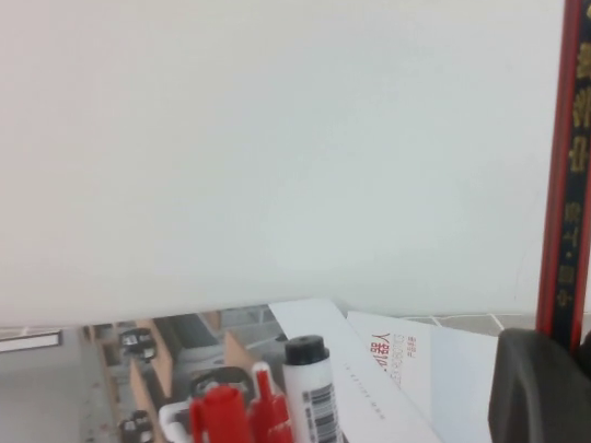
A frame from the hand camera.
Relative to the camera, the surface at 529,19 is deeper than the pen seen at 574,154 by 305 millimeters.
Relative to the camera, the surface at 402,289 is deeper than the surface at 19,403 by 121 millimeters.
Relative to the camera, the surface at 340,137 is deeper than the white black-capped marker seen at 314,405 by 216 millimeters.
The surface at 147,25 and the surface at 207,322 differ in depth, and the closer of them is the surface at 147,25.
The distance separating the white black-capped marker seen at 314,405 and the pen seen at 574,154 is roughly 134 millimeters.
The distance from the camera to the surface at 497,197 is 466 millimeters.
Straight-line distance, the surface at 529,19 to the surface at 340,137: 134 millimeters.
